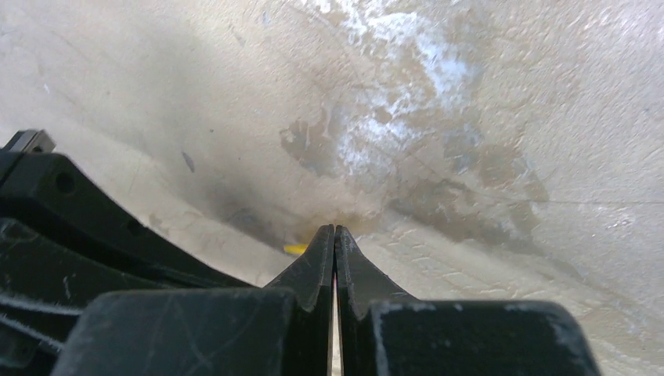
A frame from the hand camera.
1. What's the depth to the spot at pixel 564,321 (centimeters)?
~3.2 cm.
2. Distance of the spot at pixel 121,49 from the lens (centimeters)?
~20.8 cm.
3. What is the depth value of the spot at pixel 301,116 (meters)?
~0.170 m.
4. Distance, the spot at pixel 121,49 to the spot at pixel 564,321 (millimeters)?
~256 mm.
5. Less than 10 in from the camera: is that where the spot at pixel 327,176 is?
Yes.
